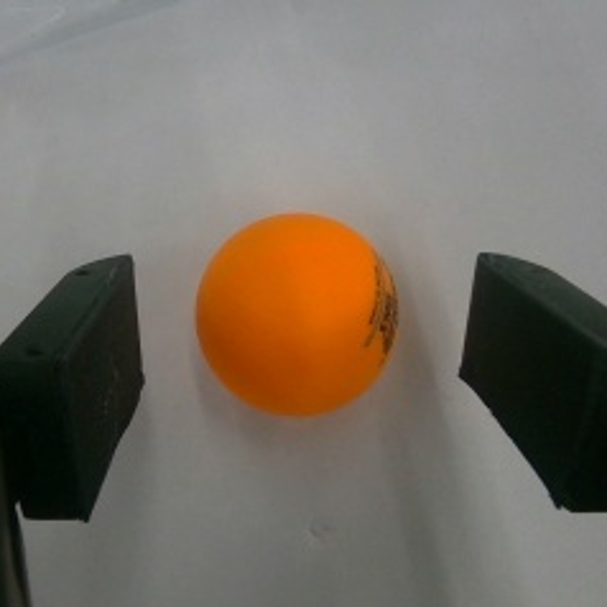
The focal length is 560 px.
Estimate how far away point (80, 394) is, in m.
0.074
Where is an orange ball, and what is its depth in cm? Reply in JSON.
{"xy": [297, 292], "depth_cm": 9.8}
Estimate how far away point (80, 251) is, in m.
0.137
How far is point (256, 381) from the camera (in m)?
0.105
